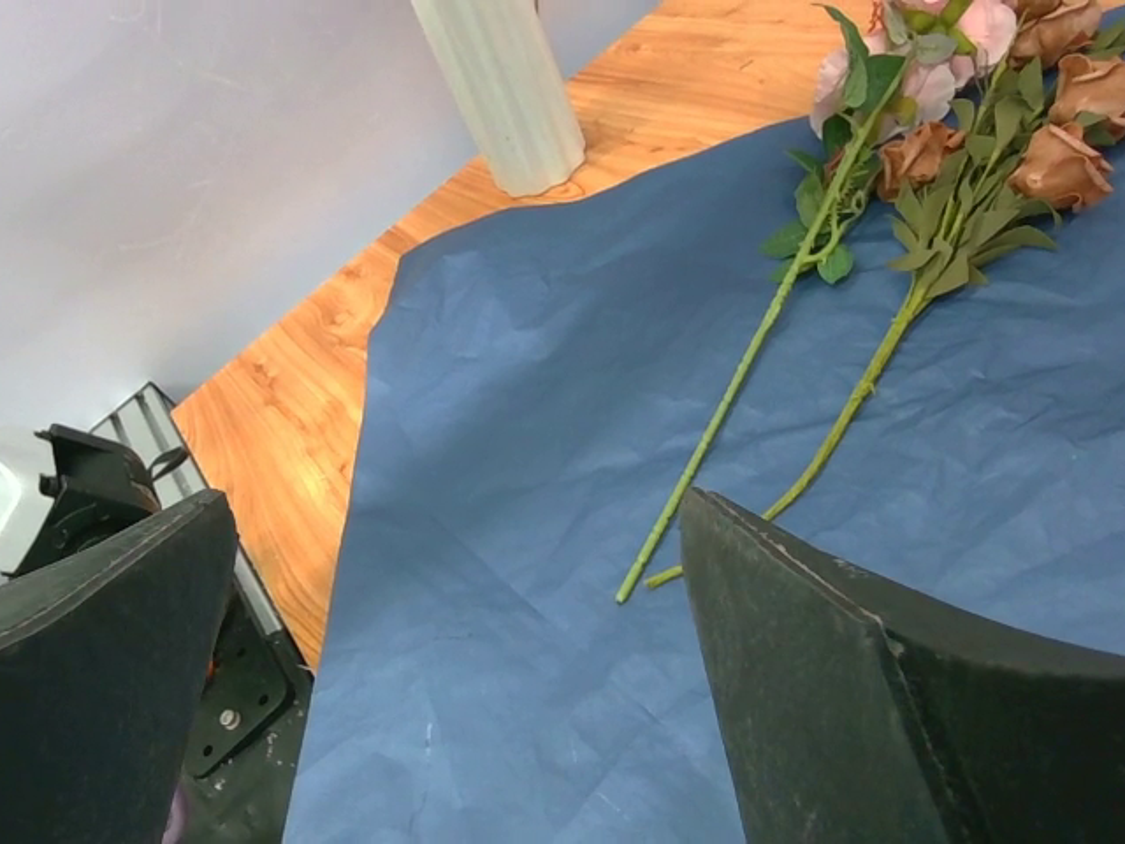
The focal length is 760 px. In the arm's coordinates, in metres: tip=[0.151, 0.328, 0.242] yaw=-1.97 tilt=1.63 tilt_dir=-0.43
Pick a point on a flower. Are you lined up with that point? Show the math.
Flower: pixel (1064, 171)
Where the gripper would land if it went straight down: (691, 821)
Error right in the image ≈ 0.251 m
Error up in the image ≈ 0.257 m
Image right, in the arm's axes = (cos(yaw), sin(yaw)) = (cos(-1.97), sin(-1.97)) = (-0.389, -0.921)
Image up, in the arm's axes = (-sin(yaw), cos(yaw)) = (0.921, -0.389)
Move = error right * image right + error up * image up = 0.251 * (-0.389, -0.921) + 0.257 * (0.921, -0.389) = (0.139, -0.331) m
Goal = tip + move = (0.151, 0.328) + (0.139, -0.331) = (0.290, -0.003) m
Length of the move = sqrt(0.139^2 + (-0.331)^2) = 0.359 m
Lined up (within 0.02 m)? 0.359 >= 0.02, so no
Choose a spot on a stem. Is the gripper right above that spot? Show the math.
Stem: pixel (913, 306)
Where the gripper would land if it went straight down: (691, 821)
Error right in the image ≈ 0.168 m
Error up in the image ≈ 0.223 m
Image right, in the arm's axes = (cos(yaw), sin(yaw)) = (cos(-1.97), sin(-1.97)) = (-0.389, -0.921)
Image up, in the arm's axes = (-sin(yaw), cos(yaw)) = (0.921, -0.389)
Move = error right * image right + error up * image up = 0.168 * (-0.389, -0.921) + 0.223 * (0.921, -0.389) = (0.140, -0.241) m
Goal = tip + move = (0.151, 0.328) + (0.140, -0.241) = (0.291, 0.087) m
Length of the move = sqrt(0.140^2 + (-0.241)^2) = 0.279 m
Lined up (within 0.02 m)? 0.279 >= 0.02, so no
